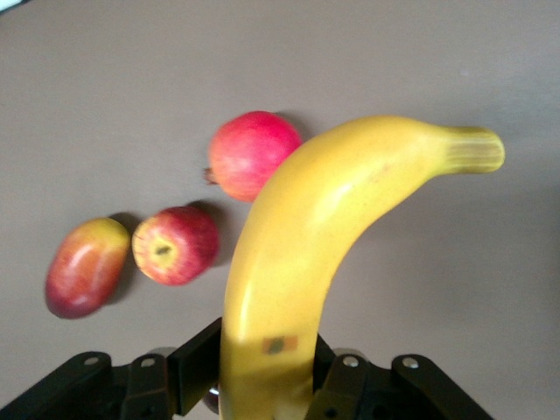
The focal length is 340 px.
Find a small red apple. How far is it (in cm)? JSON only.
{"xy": [175, 245], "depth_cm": 28.3}
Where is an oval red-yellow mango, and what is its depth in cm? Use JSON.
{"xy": [85, 265], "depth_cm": 32.1}
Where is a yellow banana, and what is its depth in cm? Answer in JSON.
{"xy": [332, 227], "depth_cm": 10.6}
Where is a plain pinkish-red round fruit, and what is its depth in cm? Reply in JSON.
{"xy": [253, 153], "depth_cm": 24.9}
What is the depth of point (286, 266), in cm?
10.5
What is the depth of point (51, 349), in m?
0.41
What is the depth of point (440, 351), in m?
0.32
